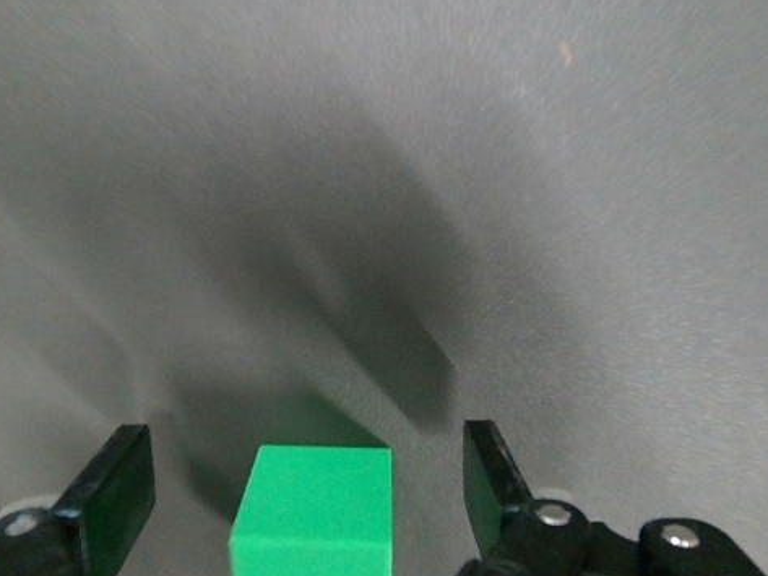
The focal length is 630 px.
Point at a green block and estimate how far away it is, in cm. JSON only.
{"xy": [309, 544], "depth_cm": 12.6}
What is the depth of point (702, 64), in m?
0.134
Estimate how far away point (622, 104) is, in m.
0.137
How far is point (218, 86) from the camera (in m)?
0.140
